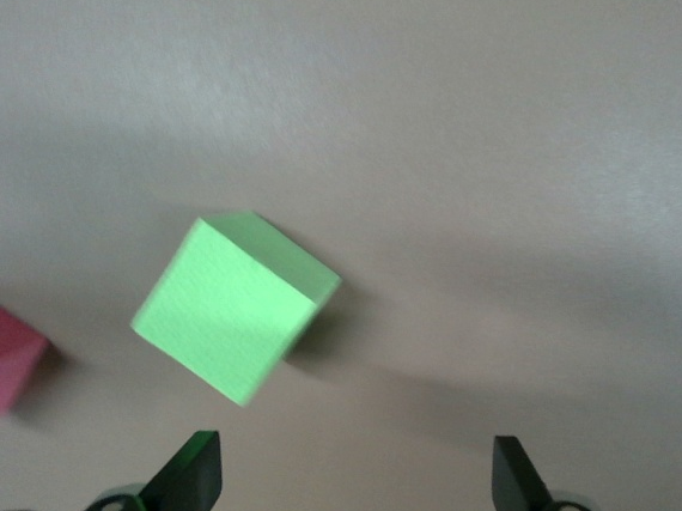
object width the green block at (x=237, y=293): 6.1 cm
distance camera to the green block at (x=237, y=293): 19.7 cm
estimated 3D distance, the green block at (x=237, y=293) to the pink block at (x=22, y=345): 15.7 cm
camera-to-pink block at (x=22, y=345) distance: 25.8 cm
